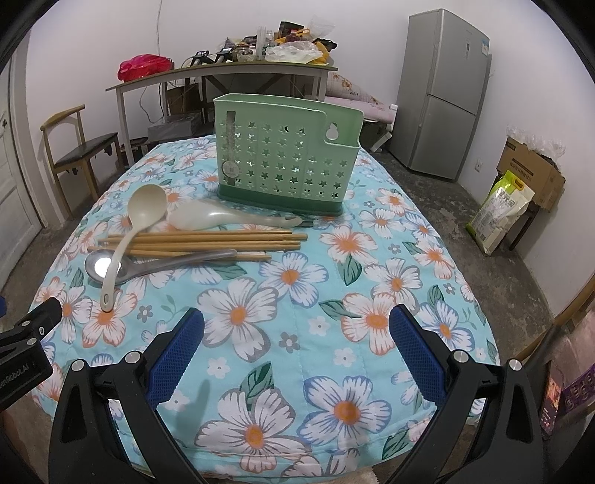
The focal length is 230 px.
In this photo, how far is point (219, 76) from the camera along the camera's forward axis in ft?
4.888

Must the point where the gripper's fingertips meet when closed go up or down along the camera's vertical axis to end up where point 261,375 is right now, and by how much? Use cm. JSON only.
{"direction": "down", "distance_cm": 5.8}

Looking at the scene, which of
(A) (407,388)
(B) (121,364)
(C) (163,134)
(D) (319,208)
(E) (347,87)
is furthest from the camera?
(E) (347,87)

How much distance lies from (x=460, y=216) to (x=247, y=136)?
1.693m

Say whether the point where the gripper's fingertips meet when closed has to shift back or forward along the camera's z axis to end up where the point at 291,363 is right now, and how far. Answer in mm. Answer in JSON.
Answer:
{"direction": "forward", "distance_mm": 27}

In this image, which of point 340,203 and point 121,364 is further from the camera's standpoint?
point 340,203

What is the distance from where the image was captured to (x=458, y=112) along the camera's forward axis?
4.382 ft

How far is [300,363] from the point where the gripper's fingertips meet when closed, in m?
0.059

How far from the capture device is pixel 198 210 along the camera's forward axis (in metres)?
0.264

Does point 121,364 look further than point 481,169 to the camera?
No

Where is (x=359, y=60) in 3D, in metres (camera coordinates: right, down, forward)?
(0.618, -1.765, 1.576)

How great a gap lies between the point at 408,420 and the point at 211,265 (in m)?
0.225

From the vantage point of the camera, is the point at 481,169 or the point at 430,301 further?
the point at 481,169

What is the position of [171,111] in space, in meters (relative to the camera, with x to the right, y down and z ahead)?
(-0.978, -1.069, 1.402)

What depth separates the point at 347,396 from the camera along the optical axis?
138 millimetres

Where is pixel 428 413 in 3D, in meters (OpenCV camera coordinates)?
(0.105, 0.132, 0.120)

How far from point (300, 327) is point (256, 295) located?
0.048m

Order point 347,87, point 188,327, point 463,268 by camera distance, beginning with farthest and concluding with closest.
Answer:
point 347,87 → point 463,268 → point 188,327

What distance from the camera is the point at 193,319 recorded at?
0.097 meters

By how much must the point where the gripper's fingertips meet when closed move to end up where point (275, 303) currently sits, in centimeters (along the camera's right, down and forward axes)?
(-1.8, 1.4, 6.6)

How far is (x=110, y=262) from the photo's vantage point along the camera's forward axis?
0.575 feet

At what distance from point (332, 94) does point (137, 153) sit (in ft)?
5.673

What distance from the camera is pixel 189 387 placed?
0.427 feet

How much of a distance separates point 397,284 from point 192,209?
0.840ft

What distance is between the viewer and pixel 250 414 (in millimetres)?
123

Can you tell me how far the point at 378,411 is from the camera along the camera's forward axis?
12.8 cm

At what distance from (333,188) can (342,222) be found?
0.147ft
